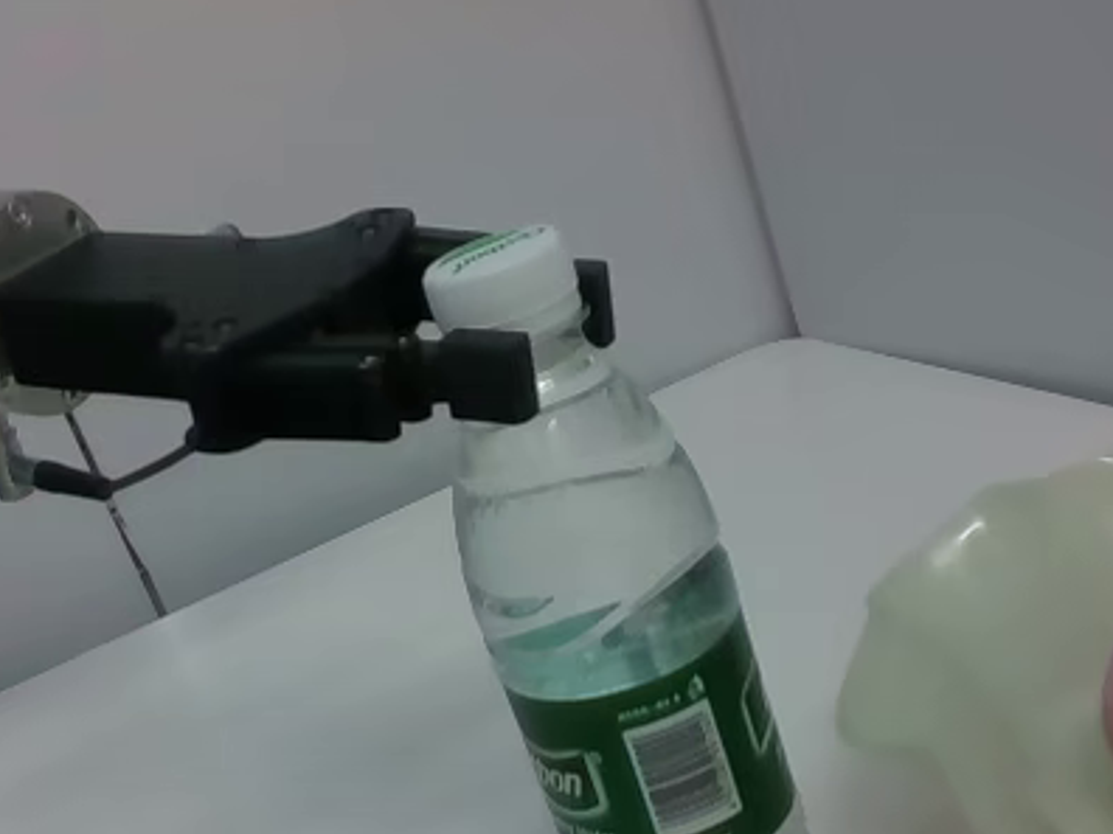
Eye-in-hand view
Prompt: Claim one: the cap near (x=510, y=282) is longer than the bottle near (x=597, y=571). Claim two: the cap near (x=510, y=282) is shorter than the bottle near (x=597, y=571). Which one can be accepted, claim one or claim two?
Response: claim two

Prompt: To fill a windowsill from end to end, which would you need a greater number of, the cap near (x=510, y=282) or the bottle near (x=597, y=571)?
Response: the cap

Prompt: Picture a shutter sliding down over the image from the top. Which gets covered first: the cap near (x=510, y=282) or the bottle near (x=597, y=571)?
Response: the cap

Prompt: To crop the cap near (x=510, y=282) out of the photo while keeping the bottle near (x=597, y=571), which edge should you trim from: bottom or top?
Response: top

